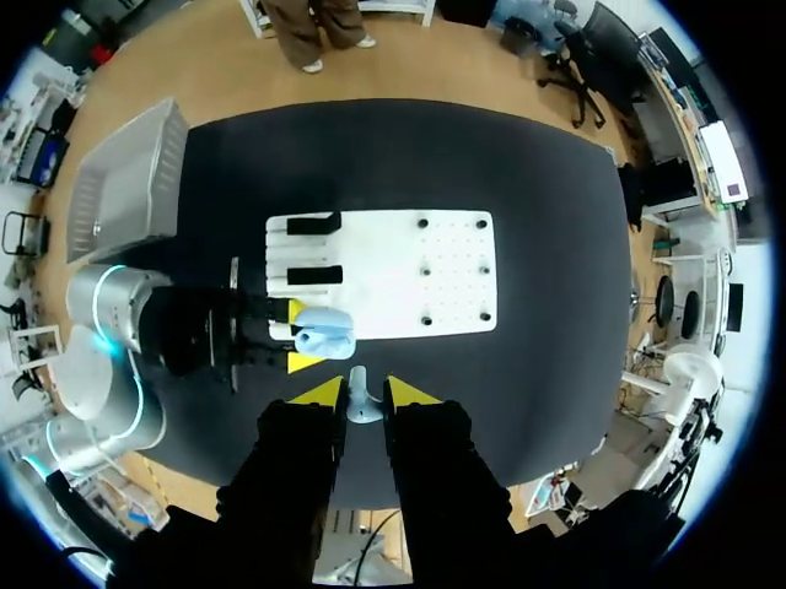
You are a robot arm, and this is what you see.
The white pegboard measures 157mm across.
